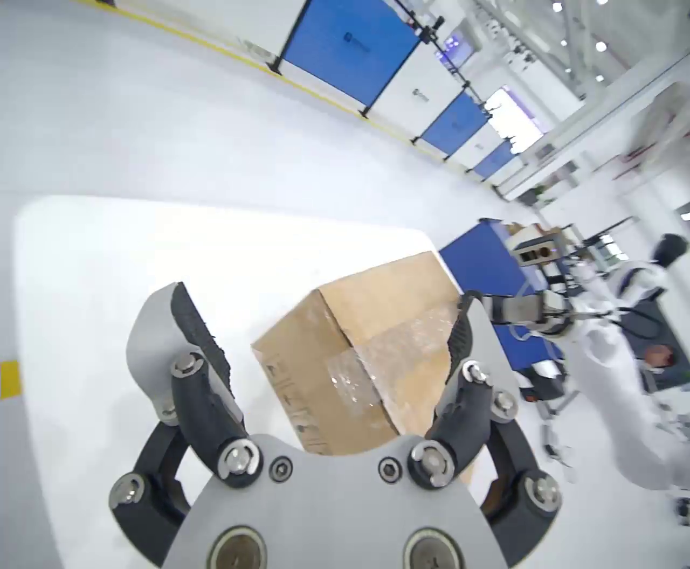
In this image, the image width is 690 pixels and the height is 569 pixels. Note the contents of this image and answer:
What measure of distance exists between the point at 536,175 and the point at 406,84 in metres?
4.109

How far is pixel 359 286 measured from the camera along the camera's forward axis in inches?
11.12

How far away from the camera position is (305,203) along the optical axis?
68.08 inches

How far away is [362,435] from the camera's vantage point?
0.812 feet

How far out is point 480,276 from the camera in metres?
1.088

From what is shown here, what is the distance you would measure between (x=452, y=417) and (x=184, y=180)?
1490 millimetres

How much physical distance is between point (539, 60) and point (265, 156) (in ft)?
19.601

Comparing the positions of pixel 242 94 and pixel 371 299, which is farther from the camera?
pixel 242 94

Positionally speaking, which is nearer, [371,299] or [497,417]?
[497,417]

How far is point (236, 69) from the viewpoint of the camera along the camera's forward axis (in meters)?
2.055

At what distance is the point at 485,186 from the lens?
6.005 m

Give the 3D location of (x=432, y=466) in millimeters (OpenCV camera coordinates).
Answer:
(21, 38, 55)

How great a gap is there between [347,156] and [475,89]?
365.4 cm

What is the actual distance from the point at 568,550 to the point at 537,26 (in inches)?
270.85

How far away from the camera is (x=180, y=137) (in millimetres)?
1327

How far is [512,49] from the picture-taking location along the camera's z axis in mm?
4108

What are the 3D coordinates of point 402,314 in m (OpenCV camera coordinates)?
(0.081, 0.029, 0.310)

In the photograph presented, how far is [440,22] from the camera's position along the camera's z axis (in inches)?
116.79

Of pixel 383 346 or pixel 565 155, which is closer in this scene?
pixel 383 346

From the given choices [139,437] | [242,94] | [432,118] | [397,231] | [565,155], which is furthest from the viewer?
[565,155]

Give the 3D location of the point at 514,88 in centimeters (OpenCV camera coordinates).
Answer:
(342.0, -385.9, 460.0)

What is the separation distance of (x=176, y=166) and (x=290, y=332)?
1354 millimetres

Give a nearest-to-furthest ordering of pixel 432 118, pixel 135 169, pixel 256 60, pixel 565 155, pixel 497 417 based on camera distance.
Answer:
1. pixel 497 417
2. pixel 135 169
3. pixel 256 60
4. pixel 432 118
5. pixel 565 155
